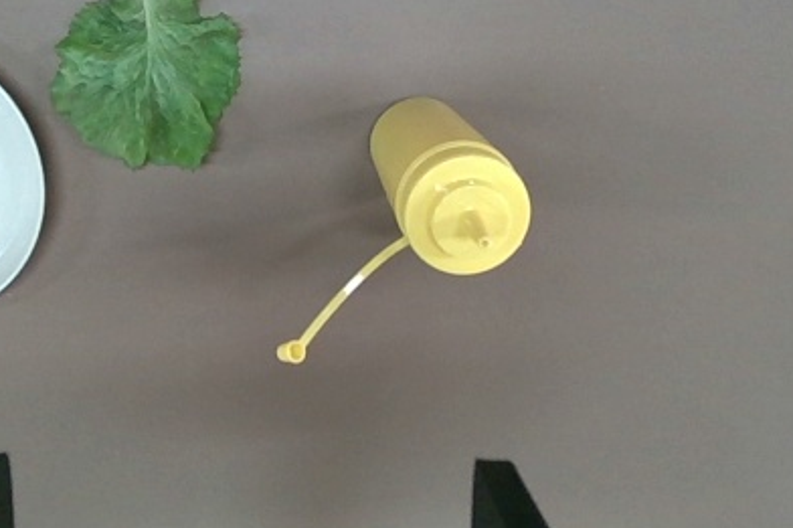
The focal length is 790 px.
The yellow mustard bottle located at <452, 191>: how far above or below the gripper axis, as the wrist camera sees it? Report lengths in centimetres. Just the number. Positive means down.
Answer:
-3.7
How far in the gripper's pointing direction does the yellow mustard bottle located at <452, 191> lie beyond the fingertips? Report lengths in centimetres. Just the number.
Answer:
21.0
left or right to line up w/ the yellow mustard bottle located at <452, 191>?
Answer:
right
